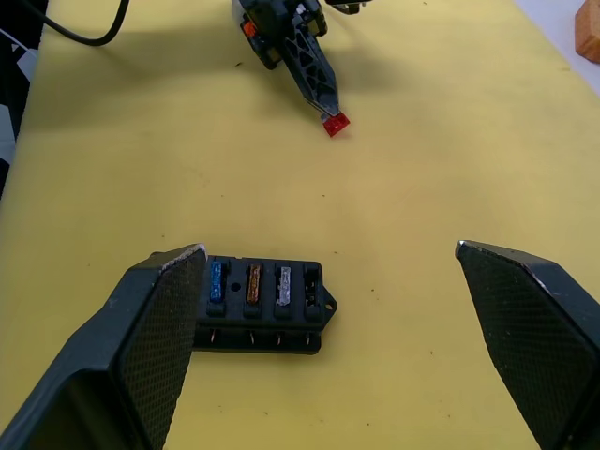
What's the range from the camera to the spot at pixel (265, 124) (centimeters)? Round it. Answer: Approx. 27 cm
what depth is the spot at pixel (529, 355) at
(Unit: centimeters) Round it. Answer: Approx. 7 cm
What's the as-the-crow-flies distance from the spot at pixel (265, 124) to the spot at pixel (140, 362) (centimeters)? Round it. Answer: Approx. 23 cm
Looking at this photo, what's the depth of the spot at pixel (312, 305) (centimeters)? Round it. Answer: Approx. 18 cm
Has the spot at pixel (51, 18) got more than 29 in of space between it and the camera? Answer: No
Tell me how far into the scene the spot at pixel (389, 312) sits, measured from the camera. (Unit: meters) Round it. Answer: Approx. 0.20 m
